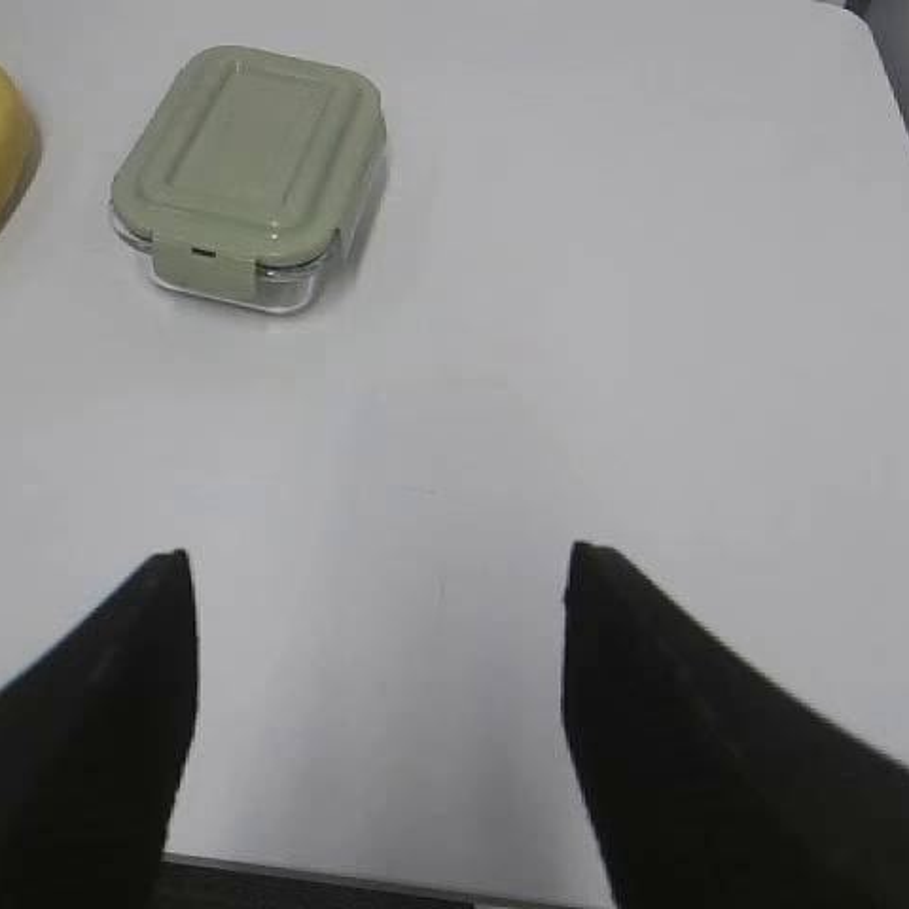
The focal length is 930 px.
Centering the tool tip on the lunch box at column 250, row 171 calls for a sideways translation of 5.3cm left.
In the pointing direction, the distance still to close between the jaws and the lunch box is 33.3cm.
